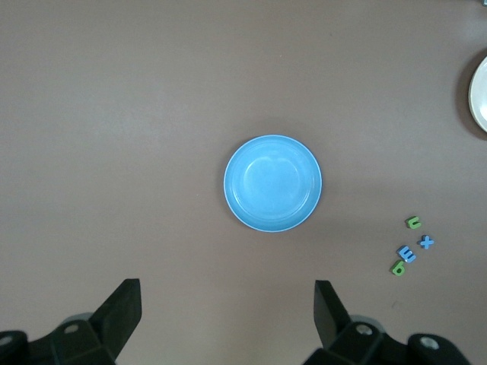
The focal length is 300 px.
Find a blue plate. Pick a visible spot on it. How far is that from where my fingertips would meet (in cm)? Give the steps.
Where the fingertips would meet: at (227, 297), depth: about 16.4 cm
Blue plate: at (272, 175), depth: about 61.8 cm
Forward = object depth - fingertip depth = 61.8 - 16.4 = 45.4 cm
Right of the fingertips: about 6.6 cm
Down from the fingertips: about -8.4 cm
Total distance = sqrt(forward^2 + right^2 + down^2) = sqrt(45.4^2 + 6.6^2 + (-8.4)^2) = 46.6 cm
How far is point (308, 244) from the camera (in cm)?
64.3
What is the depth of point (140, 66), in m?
0.593
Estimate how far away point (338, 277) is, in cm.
65.3
